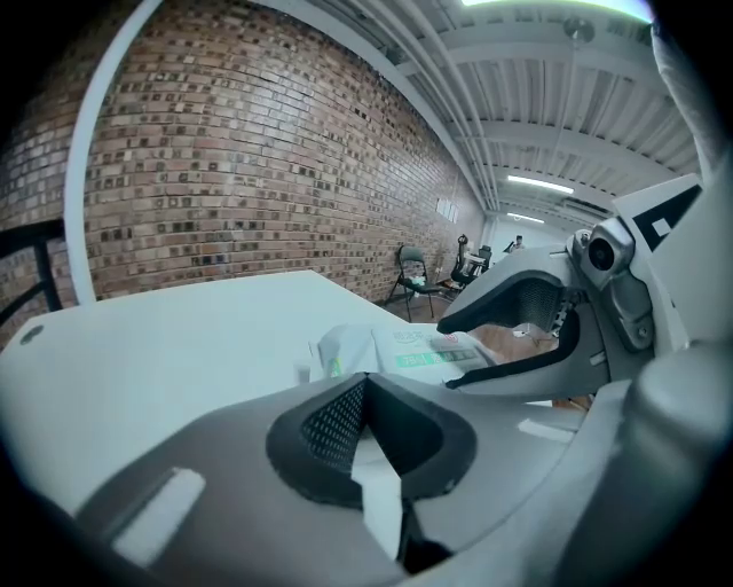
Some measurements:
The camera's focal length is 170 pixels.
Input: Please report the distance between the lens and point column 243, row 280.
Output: Approximately 35.8 centimeters.
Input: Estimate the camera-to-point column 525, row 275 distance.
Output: About 9.7 centimeters.
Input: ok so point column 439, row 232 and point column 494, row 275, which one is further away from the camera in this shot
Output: I think point column 439, row 232.
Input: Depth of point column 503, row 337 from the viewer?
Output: 179.4 centimeters, roughly.
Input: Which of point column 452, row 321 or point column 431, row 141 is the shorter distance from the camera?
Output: It looks like point column 452, row 321 is nearer.
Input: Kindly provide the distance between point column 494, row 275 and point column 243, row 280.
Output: It's about 46.1 centimeters.
